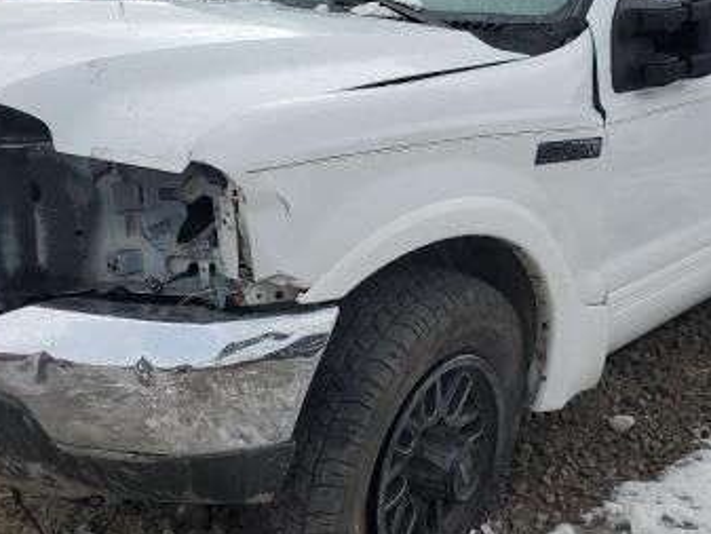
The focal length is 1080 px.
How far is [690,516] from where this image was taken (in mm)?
3312

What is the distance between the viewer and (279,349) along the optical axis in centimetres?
218

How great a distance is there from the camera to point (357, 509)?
2551 mm

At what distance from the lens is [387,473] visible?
2.63m

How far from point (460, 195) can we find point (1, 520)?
5.70 feet

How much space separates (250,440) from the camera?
2213mm

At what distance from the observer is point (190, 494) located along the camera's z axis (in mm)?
2242

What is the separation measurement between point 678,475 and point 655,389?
2.47 ft

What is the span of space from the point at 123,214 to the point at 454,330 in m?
0.85

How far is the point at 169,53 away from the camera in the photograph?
2374mm

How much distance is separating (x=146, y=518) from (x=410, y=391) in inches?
41.9

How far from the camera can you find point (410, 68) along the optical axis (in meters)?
2.57

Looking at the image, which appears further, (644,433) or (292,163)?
(644,433)

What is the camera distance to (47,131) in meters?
2.21

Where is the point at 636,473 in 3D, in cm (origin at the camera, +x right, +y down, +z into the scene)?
(92, 68, 360)

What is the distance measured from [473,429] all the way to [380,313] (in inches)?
23.6

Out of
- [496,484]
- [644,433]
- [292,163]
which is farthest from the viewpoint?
[644,433]

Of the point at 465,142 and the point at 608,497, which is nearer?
the point at 465,142

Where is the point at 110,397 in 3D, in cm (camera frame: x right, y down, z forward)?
(-48, 25, 211)

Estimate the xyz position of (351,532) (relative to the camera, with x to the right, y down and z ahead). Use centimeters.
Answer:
(-1, 62, 256)

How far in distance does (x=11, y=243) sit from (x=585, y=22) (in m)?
1.66

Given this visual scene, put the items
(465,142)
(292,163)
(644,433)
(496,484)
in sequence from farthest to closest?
(644,433) → (496,484) → (465,142) → (292,163)

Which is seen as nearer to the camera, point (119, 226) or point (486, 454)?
point (119, 226)
